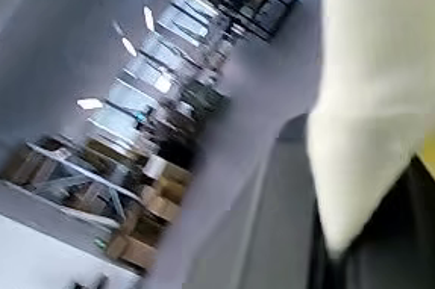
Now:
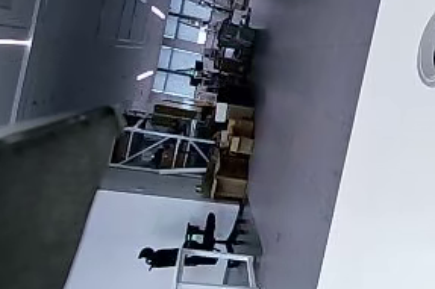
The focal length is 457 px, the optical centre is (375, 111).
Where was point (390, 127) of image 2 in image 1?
hidden
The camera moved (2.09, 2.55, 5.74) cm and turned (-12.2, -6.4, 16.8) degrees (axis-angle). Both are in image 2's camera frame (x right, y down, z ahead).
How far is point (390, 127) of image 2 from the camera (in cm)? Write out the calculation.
In image 1: hidden, so can't triangulate
Estimated depth ≈ 44.0 cm
